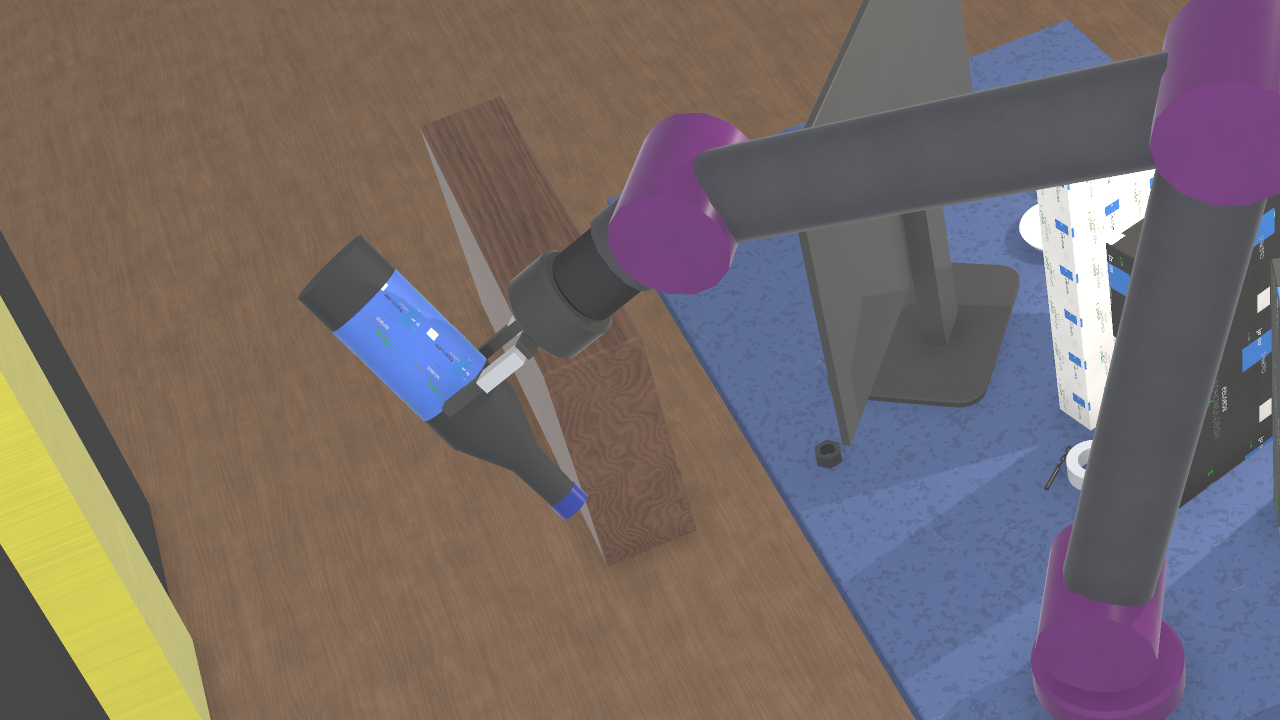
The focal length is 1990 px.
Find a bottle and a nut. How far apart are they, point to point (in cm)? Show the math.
Bottle: pixel (431, 367), depth ≈ 167.5 cm
Nut: pixel (827, 449), depth ≈ 204.4 cm
Gap in the image plane ≈ 37.7 cm
Depth gap = 204.4 - 167.5 = 36.9 cm
Total distance = sqrt(gap in the image plane^2 + depth gap^2) = sqrt(37.7^2 + 36.9^2) = 52.8 cm
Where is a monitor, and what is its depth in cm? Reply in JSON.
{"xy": [902, 248], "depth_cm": 202.6}
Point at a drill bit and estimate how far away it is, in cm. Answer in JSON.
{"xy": [1056, 469], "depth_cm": 195.6}
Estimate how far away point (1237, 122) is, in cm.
126.7
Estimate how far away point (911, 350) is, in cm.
212.2
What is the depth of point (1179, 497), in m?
1.568
